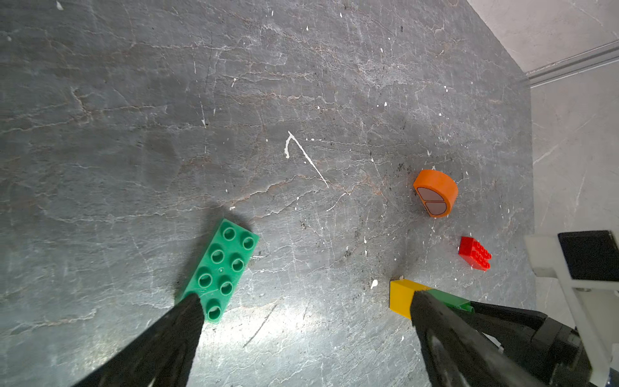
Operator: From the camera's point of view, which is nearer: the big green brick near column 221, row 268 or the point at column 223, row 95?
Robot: the big green brick near column 221, row 268
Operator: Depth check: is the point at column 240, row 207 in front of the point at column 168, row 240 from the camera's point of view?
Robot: no
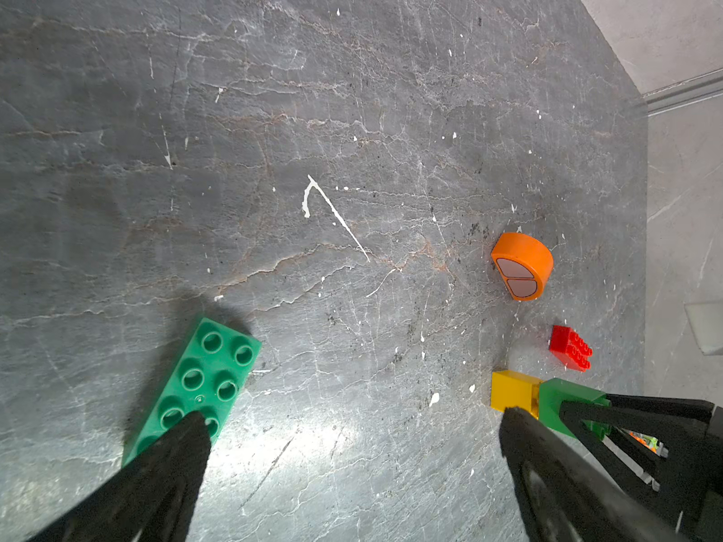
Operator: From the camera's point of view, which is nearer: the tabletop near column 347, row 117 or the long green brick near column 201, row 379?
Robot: the long green brick
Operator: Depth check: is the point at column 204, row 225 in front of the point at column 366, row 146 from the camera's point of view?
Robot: yes
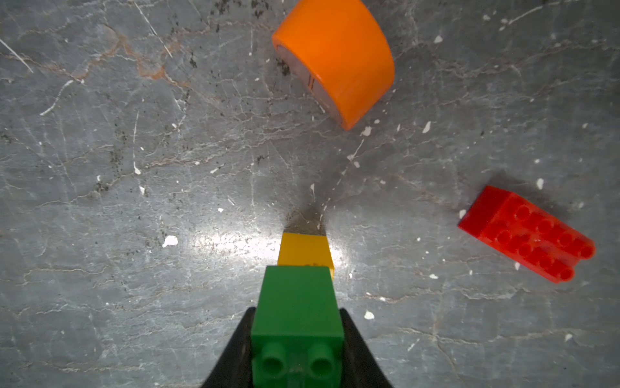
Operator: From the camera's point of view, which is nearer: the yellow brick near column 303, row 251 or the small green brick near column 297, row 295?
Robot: the small green brick
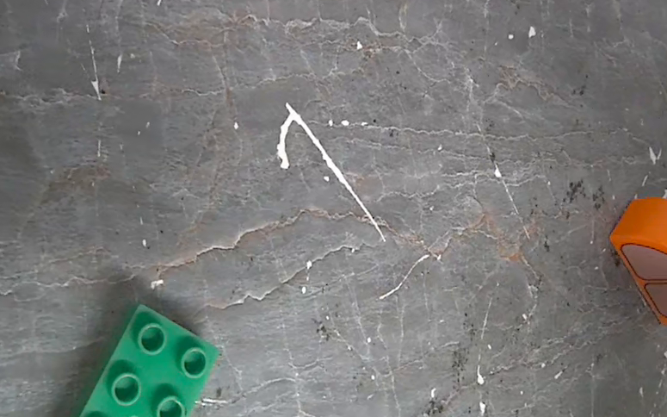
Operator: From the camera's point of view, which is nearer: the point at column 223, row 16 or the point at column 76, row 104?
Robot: the point at column 76, row 104
